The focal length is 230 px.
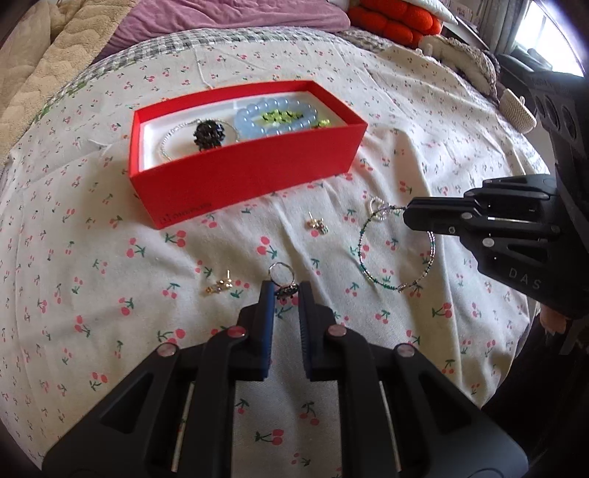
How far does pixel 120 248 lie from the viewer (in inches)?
5.18

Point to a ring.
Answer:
(284, 279)

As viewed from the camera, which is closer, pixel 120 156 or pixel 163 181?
pixel 163 181

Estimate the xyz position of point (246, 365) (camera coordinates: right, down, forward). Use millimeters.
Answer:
(-13, 45, 66)

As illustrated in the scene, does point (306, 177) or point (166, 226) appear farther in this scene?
point (306, 177)

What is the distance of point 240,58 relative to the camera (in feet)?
0.955

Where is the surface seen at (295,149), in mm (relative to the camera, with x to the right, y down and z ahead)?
(7, -58, 150)

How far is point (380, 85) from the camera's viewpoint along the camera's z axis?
1.046 feet

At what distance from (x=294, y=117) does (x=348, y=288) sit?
0.491ft

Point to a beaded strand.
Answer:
[372,272]

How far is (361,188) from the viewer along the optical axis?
0.642 feet

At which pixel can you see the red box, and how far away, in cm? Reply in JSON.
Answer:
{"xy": [243, 173], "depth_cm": 14.8}

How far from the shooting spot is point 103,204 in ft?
0.475

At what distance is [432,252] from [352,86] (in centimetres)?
28.9

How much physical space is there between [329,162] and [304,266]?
3.48 inches

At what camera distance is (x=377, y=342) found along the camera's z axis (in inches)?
5.06

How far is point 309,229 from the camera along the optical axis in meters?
0.169

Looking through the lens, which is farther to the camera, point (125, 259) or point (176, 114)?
point (176, 114)

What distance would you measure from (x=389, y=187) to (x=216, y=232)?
0.161 meters

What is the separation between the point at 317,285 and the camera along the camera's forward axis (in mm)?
147

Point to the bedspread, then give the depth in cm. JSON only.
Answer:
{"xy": [423, 121], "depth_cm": 29.6}
